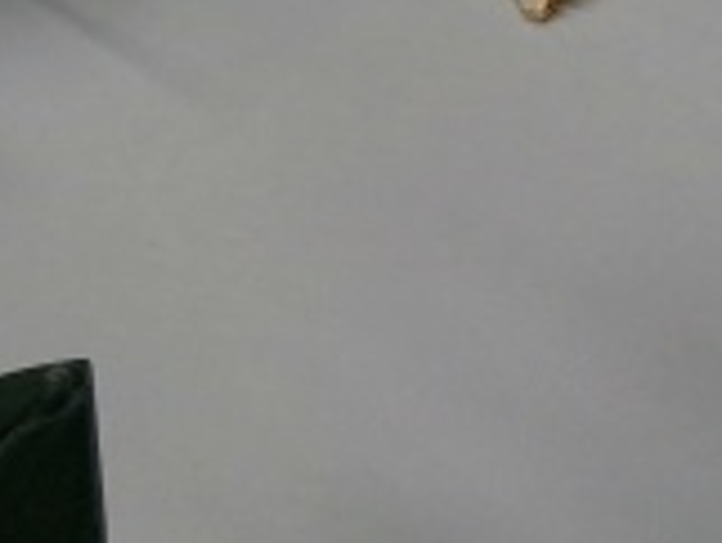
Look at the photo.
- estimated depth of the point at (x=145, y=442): 20.8 cm.
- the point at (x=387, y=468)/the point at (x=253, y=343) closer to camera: The point at (x=387, y=468).
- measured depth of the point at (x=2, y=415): 7.1 cm.
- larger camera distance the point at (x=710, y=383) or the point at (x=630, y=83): The point at (x=630, y=83).
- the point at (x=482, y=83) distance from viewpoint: 24.6 cm.
